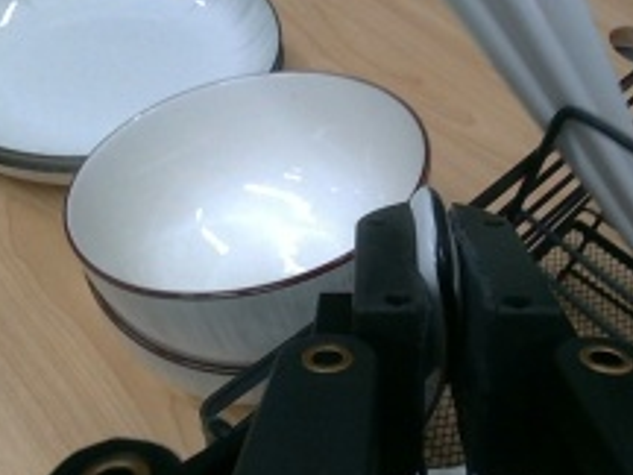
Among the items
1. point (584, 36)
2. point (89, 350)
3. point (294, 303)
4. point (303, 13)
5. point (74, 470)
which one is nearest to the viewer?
point (74, 470)

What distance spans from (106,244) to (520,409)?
0.518 feet

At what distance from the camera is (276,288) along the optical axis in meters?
0.159

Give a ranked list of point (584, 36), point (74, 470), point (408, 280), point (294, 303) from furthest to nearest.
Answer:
point (294, 303), point (584, 36), point (408, 280), point (74, 470)

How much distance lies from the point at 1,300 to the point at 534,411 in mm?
247

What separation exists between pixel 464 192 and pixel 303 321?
18.3 cm

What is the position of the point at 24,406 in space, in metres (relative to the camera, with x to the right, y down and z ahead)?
(-0.106, 0.062, 0.243)

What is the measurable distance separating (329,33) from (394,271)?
34.3 centimetres

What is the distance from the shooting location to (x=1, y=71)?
335 millimetres

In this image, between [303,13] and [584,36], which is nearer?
[584,36]

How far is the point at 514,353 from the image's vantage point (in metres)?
0.075

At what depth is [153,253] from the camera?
225mm

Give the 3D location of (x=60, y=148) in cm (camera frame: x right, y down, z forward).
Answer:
(-12.1, -4.3, 31.3)

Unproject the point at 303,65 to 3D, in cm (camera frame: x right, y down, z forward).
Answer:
(-0.7, -10.2, 37.9)

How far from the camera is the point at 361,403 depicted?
2.49 inches

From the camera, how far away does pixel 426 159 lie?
194 mm

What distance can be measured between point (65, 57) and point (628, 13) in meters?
0.385

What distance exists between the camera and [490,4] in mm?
122

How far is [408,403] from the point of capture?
0.258 feet

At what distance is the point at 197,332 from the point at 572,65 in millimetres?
114

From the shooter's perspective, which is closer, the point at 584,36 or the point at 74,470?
the point at 74,470

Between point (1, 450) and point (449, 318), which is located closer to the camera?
point (449, 318)

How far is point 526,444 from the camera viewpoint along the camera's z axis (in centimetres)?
7.9
